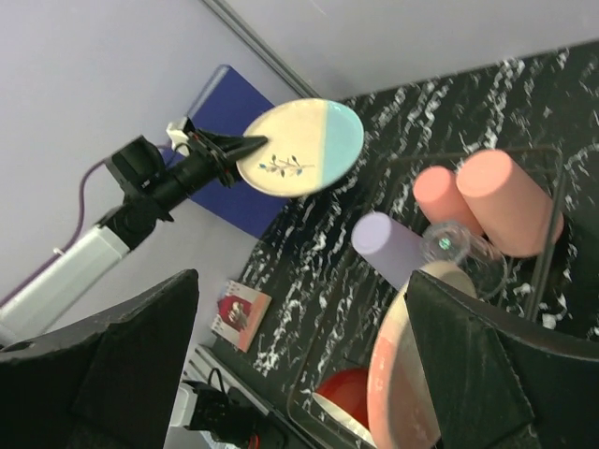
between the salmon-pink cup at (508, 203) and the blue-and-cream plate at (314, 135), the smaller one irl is the salmon-pink cup.
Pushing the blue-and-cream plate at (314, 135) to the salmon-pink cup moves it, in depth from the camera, closer
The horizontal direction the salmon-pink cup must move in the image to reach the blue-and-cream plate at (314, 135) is left.
